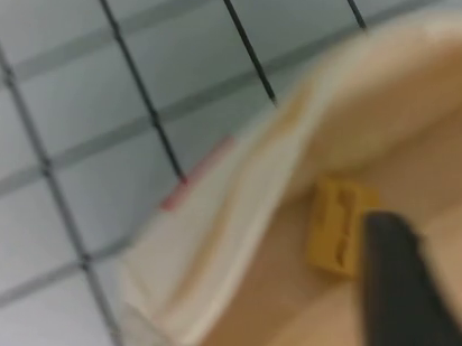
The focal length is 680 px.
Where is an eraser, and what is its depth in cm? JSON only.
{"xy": [338, 226], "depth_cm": 27.8}
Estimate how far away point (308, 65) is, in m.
0.301
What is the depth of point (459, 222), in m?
0.283
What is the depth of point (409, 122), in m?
0.289
